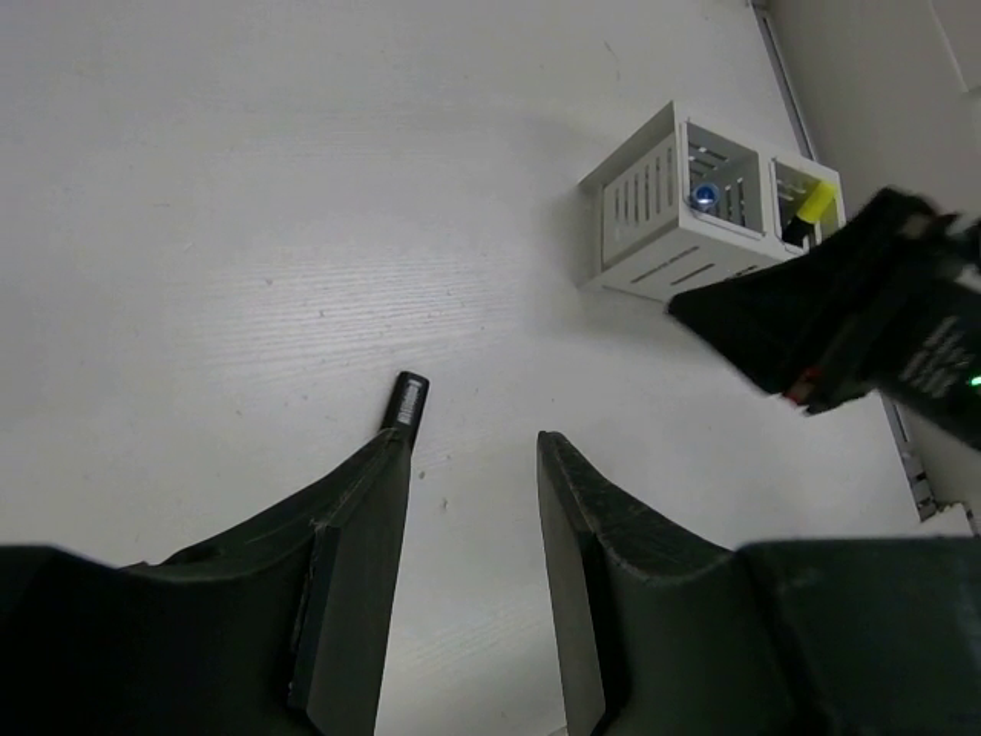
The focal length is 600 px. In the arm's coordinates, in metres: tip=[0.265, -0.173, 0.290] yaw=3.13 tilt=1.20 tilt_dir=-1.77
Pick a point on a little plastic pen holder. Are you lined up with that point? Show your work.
Little plastic pen holder: pixel (675, 215)
Where the gripper would land if lowered vertically: (303, 506)
Gap right in the image ≈ 0.223 m
Gap up in the image ≈ 0.201 m
Image right, in the arm's axes = (cos(yaw), sin(yaw)) = (cos(3.13), sin(3.13)) = (-1.000, 0.012)
Image up, in the arm's axes = (-sin(yaw), cos(yaw)) = (-0.012, -1.000)
Move = gap right * image right + gap up * image up = 0.223 * (-1.000, 0.012) + 0.201 * (-0.012, -1.000) = (-0.225, -0.198) m
New position = tip + move = (0.265, -0.173) + (-0.225, -0.198) = (0.040, -0.371) m
Length of the move = sqrt((-0.225)^2 + (-0.198)^2) = 0.300 m
Lined up (within 0.02 m)? 0.300 >= 0.02, so no
